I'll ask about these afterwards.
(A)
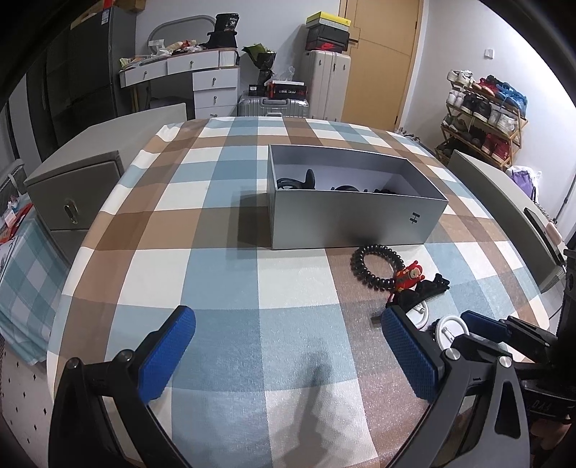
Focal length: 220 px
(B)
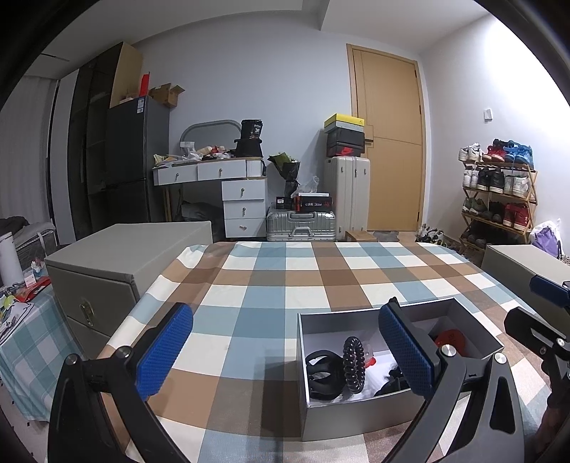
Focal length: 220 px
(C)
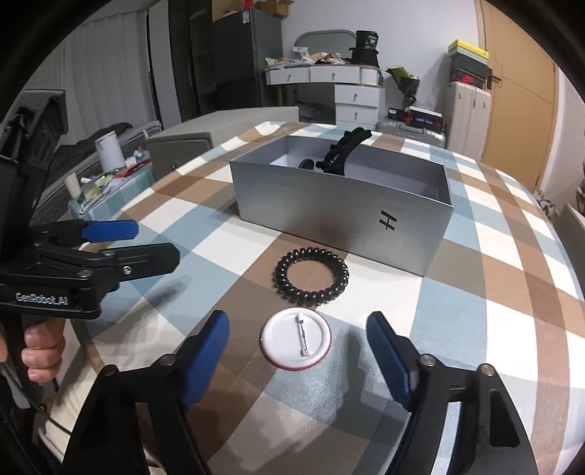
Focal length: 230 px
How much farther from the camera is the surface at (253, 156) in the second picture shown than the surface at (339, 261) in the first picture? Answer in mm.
1383mm
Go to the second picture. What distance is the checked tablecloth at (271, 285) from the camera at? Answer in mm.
361mm
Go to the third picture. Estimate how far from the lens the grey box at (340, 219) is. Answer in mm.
164mm
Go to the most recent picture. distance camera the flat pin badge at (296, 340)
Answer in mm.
126mm
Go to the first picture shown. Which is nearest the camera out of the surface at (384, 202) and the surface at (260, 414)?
The surface at (260, 414)
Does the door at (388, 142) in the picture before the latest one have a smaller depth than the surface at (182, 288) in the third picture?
No
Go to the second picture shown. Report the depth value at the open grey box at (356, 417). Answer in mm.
104mm
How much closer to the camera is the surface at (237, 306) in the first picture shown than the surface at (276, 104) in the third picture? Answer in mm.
1634mm
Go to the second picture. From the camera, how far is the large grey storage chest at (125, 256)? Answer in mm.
349mm
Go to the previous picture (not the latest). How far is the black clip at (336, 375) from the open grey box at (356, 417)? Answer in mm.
51mm
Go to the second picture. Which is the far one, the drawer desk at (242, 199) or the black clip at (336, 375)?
The drawer desk
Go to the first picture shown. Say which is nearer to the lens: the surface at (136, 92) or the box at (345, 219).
The box at (345, 219)
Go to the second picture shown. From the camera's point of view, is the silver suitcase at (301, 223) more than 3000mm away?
No
